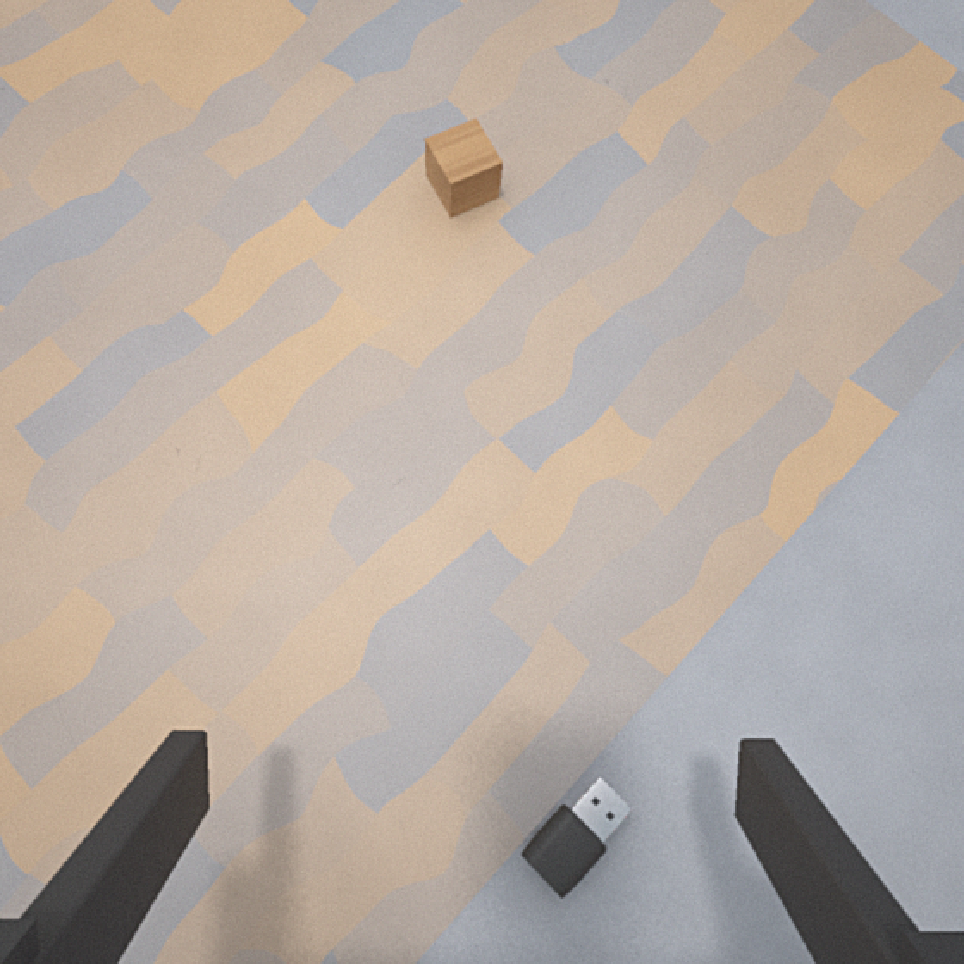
to get to point (899, 226), which way does the gripper go and how far on each axis
Use m.
Answer: The TCP reaches point (899, 226) after a tool-frame translation of 0.146 m to the right, 0.126 m up and 0.141 m forward.
to get to the plug, which way does the gripper go and how far on each axis
Use m.
Answer: The TCP reaches the plug after a tool-frame translation of 0.027 m to the right, 0.045 m down and 0.048 m forward.
to get to the block, which way does the gripper go and how far on each axis
Use m.
Answer: The TCP reaches the block after a tool-frame translation of 0.004 m to the left, 0.141 m up and 0.120 m forward.
